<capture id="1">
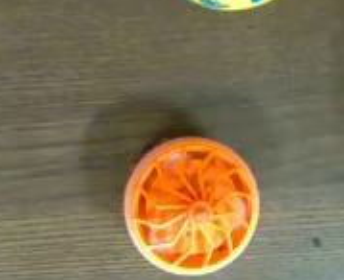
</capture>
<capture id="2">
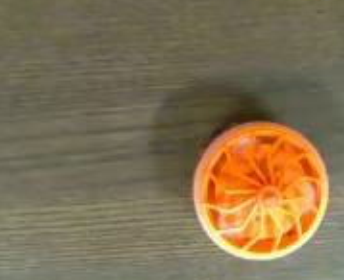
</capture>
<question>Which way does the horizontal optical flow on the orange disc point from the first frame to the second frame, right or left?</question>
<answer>right</answer>
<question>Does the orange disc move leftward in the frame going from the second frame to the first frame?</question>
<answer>yes</answer>
